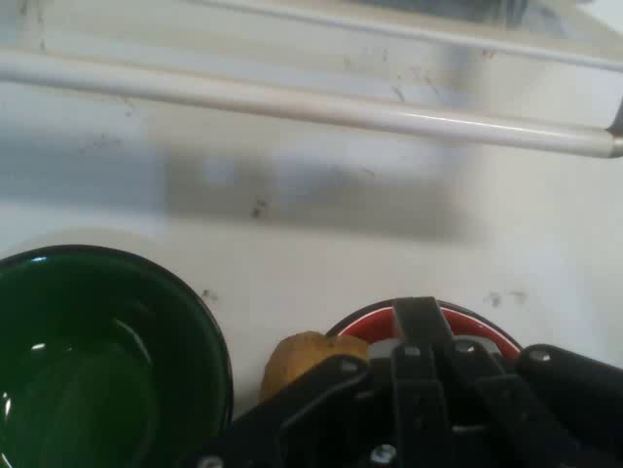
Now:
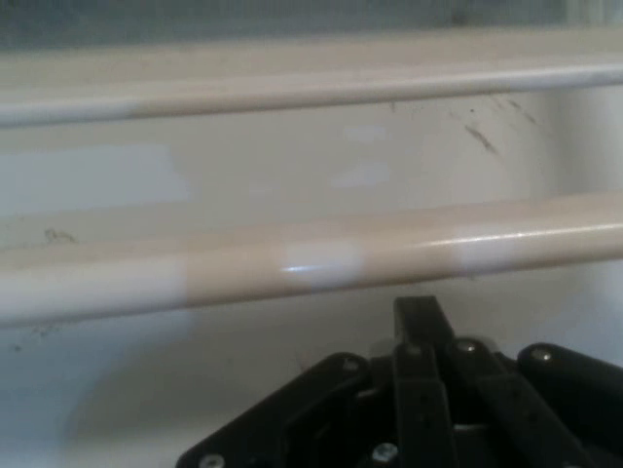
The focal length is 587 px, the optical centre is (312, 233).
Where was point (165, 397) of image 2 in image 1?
[169, 198]
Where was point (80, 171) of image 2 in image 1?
[132, 56]
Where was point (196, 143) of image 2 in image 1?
[211, 56]
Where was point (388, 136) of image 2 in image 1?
[340, 80]
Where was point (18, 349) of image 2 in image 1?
[81, 152]
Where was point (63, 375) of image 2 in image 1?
[108, 172]
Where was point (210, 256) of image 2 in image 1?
[228, 85]
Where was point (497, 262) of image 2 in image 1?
[365, 122]
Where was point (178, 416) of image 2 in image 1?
[176, 210]
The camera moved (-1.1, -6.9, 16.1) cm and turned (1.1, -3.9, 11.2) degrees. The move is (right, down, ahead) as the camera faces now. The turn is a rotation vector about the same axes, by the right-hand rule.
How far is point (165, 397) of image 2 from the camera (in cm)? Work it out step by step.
In image 1: (169, 198)
Lens distortion: small
Without the rotation = (169, 198) rotated by (-1.1, 3.9, -11.2) degrees = (208, 234)
Shift in y = 234 - 397 = -163 px
Pixels from centre = 234 - 233 = 1 px
Depth = (focal length × move down - pixels from centre × move ahead) / shift = (587 × (-6.9) - 1 × 16.1) / (-163) = (-4050.3 - 16.1) / (-163) = -4066.4 / (-163) = 24.9 cm
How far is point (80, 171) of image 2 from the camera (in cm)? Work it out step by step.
In image 1: (132, 56)
Lens distortion: small
Without the rotation = (132, 56) rotated by (-1.1, 3.9, -11.2) degrees = (147, 105)
Shift in x = 147 - 80 = 67 px
Pixels from centre = 147 - 312 = -165 px
Depth = (focal length × move right - pixels from centre × move ahead) / shift = (587 × (-1.1) - (-165) × 16.1) / 67 = (-645.7 - (-2656.5)) / 67 = 2010.8 / 67 = 30.0 cm
